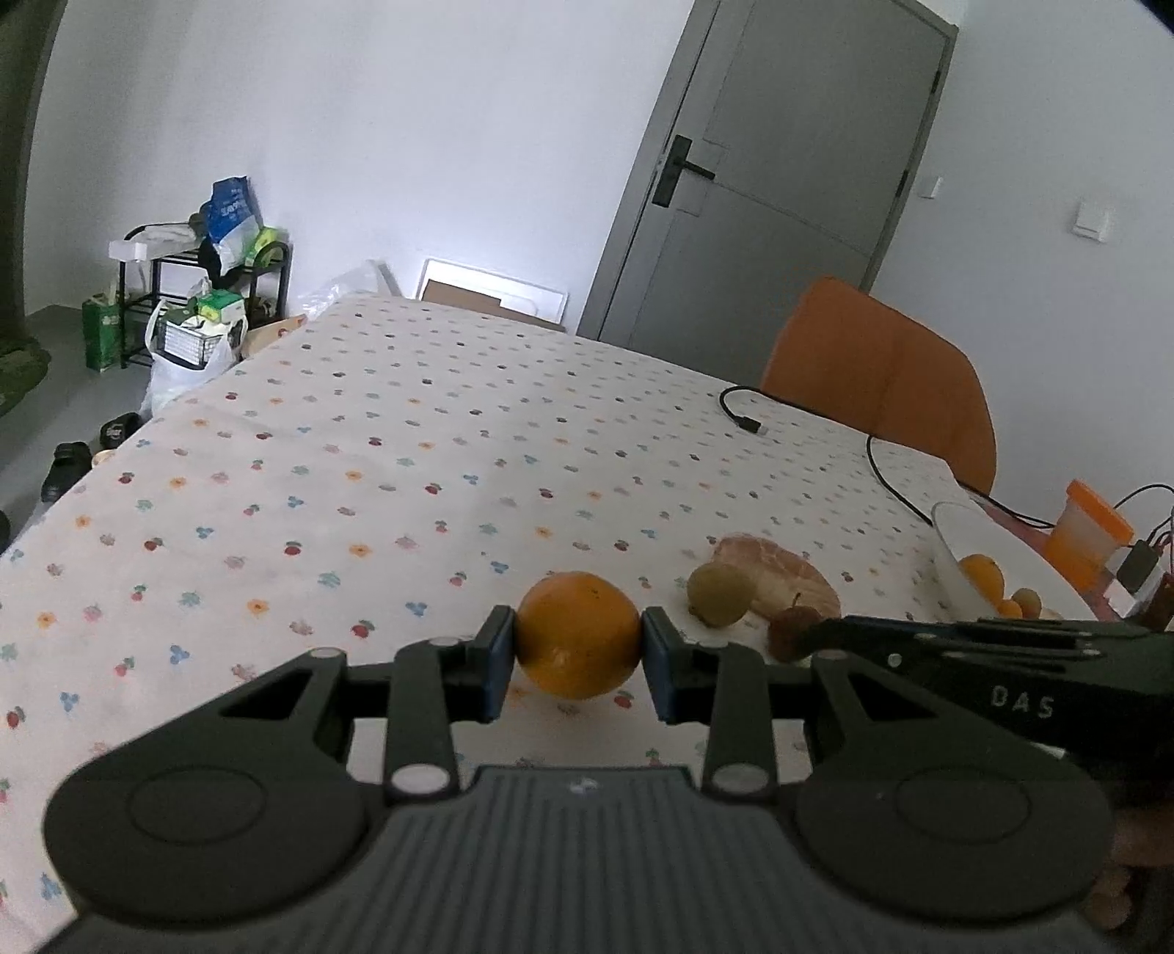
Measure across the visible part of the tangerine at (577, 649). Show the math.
Actual size ≈ 3.4 cm
Edges: (577, 572), (577, 701)
Size in pixels = 701 - 572 = 129 px
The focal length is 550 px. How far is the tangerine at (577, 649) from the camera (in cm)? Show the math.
Distance = focal length · actual size / size in pixels = 550 · 3.4 / 129 = 14.5 cm
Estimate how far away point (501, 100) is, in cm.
125.6
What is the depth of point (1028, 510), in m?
0.86
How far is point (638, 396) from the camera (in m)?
0.41
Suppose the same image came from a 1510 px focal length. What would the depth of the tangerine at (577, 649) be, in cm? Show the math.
Distance = focal length · actual size / size in pixels = 1510 · 3.4 / 129 = 39.8 cm
